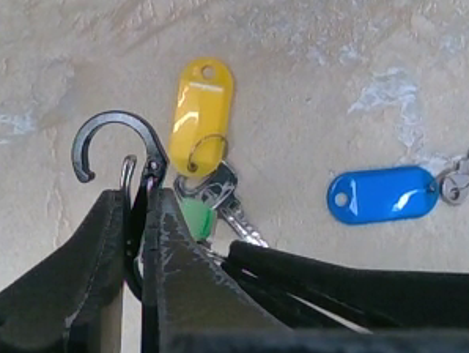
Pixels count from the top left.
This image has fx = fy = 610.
<question>If a waterline drawn on the image rose steadily from its bottom edge, which of the yellow-tagged key at (199, 142) or the green tag at (205, 219) would it reach first?</question>
<answer>the green tag</answer>
<question>Listing them left to right as the camera sees them, which should I name first, the blue-tagged key at (402, 193) or the green tag at (205, 219)?</question>
<answer>the green tag</answer>
<question>If the photo were cut along a vertical line running between the blue-tagged key at (402, 193) and the yellow-tagged key at (199, 142), which piece would hold the blue-tagged key at (402, 193), the right or left one?</question>
<answer>right</answer>
